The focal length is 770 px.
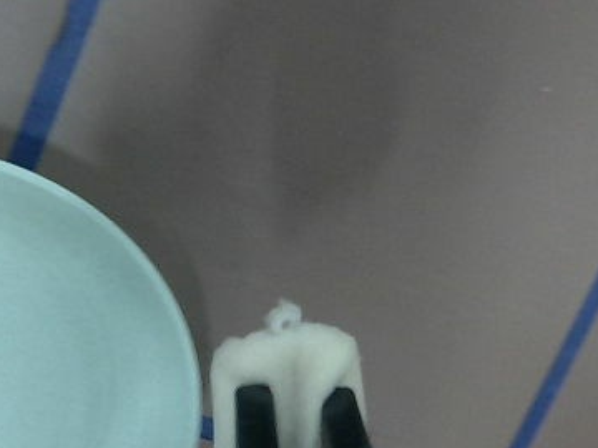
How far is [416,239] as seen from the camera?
0.31 metres

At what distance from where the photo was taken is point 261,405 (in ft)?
0.50

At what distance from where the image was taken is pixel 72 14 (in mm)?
245

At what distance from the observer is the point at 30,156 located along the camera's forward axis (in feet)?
0.84

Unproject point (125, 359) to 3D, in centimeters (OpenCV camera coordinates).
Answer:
(-6.3, 4.9, 27.9)

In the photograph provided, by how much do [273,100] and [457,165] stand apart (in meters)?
0.08

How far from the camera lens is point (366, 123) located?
0.29 meters

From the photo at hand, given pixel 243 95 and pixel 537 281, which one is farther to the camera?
pixel 537 281

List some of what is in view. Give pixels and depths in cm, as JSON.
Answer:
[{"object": "pale bun", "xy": [288, 380], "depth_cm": 16.0}]

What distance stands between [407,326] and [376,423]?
4.5 centimetres

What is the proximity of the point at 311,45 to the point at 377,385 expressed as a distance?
0.14 metres

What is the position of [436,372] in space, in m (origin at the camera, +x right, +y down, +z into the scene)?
(0.056, 0.061, 0.330)

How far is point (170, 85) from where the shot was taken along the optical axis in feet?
0.86

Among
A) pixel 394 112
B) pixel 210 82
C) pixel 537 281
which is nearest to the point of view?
pixel 210 82

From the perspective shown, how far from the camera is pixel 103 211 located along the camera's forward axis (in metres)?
0.27

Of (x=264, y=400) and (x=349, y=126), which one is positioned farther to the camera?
(x=349, y=126)

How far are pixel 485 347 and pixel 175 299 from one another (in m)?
0.13

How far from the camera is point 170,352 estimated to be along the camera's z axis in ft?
0.89
